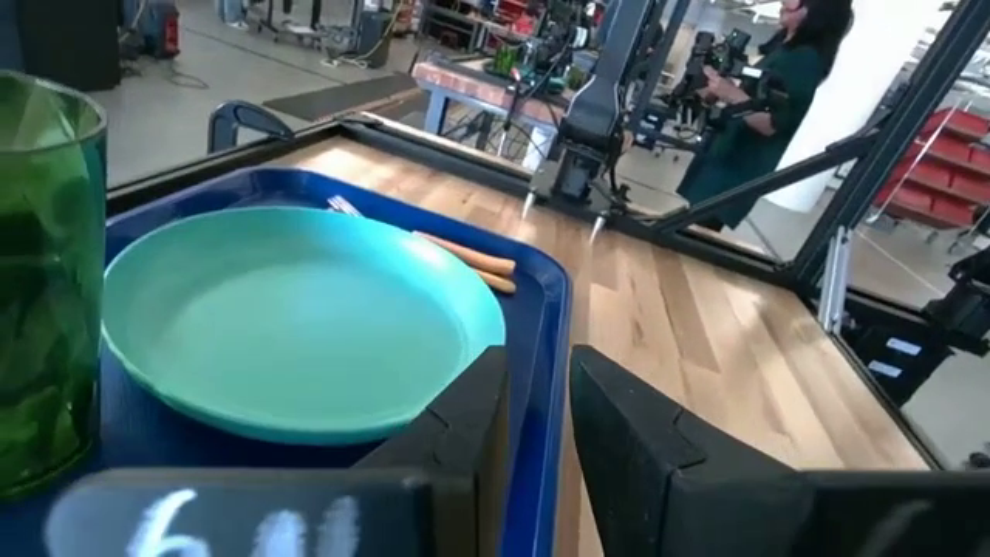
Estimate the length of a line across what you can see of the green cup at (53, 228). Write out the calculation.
Real span ~ 16.6 cm
Opposite edges: (53, 84), (53, 477)
Apparent span = 477 - 84 = 393 px
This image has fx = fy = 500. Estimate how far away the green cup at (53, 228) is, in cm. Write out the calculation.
Distance = focal length * real span / apparent span = 500 * 16.6 / 393 = 21.1 cm
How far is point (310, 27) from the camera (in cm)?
583.9
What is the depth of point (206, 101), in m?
3.428
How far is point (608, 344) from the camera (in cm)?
46.8
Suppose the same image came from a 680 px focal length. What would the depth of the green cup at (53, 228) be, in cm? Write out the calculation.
Distance = focal length * real span / apparent span = 680 * 16.6 / 393 = 28.7 cm
